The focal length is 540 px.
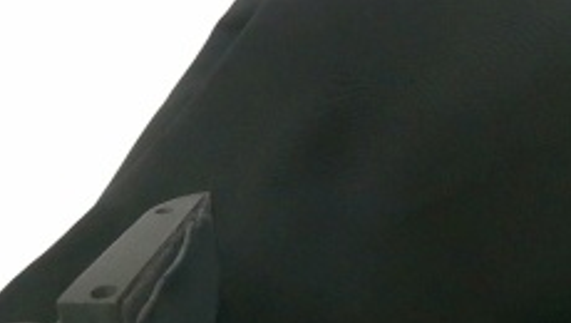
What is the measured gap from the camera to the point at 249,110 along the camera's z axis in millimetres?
165

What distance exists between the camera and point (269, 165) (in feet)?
0.490

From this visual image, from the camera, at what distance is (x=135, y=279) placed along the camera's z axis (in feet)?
0.235

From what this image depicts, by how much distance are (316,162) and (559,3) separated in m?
0.099

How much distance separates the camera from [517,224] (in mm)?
132

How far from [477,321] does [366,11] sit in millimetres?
106

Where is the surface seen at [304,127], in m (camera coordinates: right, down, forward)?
(0.006, -0.009, 0.156)

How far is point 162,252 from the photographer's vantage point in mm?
80

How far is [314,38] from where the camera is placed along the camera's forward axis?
0.175 meters

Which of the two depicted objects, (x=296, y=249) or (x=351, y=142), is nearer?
(x=296, y=249)

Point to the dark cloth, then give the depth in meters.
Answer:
(443,145), 0.150 meters

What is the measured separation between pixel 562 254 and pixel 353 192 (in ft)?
0.179

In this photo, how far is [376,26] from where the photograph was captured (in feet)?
0.575

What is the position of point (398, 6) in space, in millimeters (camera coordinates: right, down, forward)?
(38, -51, 177)

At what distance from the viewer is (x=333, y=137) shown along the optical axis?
156mm

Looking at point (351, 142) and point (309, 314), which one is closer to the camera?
point (309, 314)

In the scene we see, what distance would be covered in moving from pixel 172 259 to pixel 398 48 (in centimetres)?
11.5

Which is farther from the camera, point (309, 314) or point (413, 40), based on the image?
point (413, 40)
